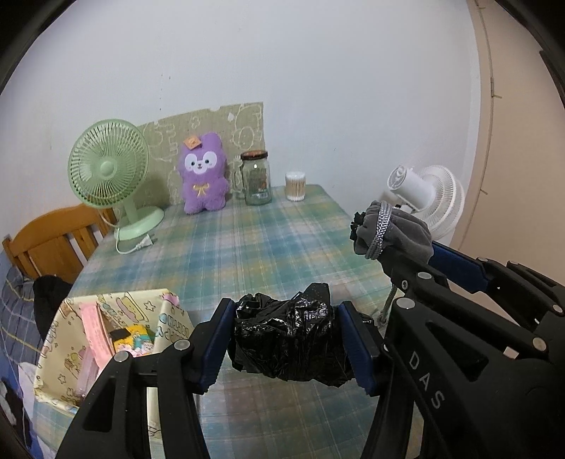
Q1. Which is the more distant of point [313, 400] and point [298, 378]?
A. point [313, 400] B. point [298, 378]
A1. A

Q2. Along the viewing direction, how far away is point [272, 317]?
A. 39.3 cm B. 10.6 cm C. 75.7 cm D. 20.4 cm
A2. B

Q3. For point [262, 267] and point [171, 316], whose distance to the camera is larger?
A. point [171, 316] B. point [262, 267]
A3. B

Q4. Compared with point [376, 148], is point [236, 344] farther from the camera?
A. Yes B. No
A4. B

